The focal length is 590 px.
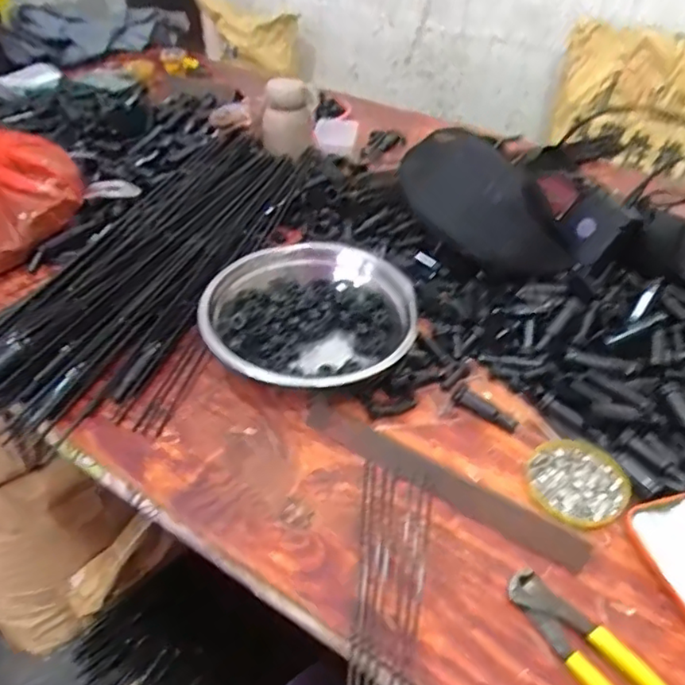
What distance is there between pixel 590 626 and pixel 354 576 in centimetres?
17.4

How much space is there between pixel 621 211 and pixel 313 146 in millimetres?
489

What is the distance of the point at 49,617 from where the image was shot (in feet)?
3.607

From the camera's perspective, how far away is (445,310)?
69.7 cm

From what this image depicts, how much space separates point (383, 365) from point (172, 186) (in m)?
0.454

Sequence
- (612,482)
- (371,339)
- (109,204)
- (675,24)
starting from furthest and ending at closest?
(675,24)
(109,204)
(371,339)
(612,482)

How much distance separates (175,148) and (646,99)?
4.108 ft

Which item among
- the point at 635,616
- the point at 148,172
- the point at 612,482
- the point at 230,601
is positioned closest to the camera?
the point at 635,616

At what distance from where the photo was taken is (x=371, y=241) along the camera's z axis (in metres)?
0.799

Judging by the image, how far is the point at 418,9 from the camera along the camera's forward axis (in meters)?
1.969

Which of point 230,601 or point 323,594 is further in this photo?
point 230,601

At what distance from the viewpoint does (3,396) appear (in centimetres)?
56.8

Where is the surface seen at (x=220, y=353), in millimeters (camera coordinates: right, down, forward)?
(-123, 11, 598)

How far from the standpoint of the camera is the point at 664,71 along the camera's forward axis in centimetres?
148.3

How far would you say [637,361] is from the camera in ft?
2.039

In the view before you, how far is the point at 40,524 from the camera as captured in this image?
38.37 inches

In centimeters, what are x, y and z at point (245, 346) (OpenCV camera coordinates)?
(-10.4, 0.5, 63.1)

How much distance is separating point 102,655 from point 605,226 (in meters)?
1.103

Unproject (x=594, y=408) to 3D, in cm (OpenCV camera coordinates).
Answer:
(23.5, 6.2, 55.4)

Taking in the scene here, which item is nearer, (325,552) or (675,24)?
(325,552)

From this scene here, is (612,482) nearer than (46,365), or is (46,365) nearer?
(612,482)

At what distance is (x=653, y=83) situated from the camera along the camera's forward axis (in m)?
1.508

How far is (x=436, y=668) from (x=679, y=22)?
1.750m
